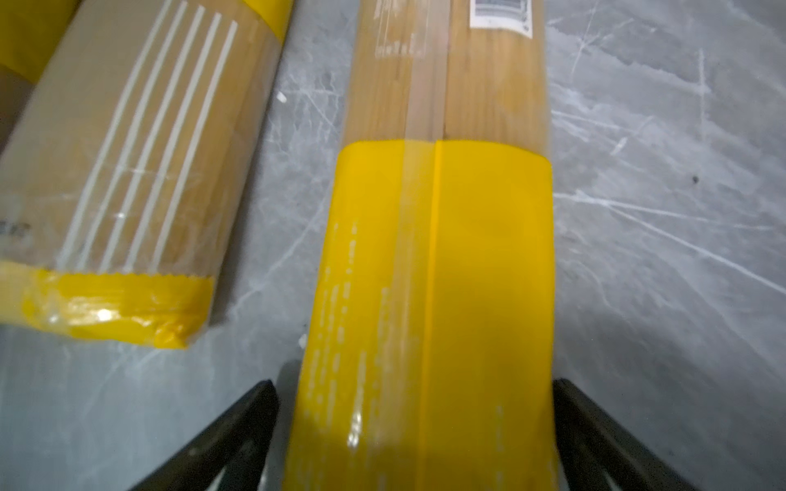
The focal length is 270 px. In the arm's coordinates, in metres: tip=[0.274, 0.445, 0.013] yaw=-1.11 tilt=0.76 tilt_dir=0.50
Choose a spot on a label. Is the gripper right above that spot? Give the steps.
Label: at (506, 19)
Where the gripper would land: (407, 393)
Offset right in the picture ~ 0.039 m
Offset up in the picture ~ 0.124 m
Picture right, in the arm's axes = (cos(yaw), sin(yaw)) = (cos(-1.11), sin(-1.11)) = (0.445, -0.896)
Picture up, in the arm's axes = (-sin(yaw), cos(yaw)) = (0.896, 0.445)
Move = offset right * picture right + offset up * picture up = 0.039 * (0.445, -0.896) + 0.124 * (0.896, 0.445) = (0.128, 0.020) m
Goal = tip + move = (0.274, 0.445) + (0.128, 0.020) = (0.402, 0.465) m
Length of the move = sqrt(0.128**2 + 0.020**2) = 0.130 m
Lined up (within 0.02 m)? 0.130 >= 0.02, so no
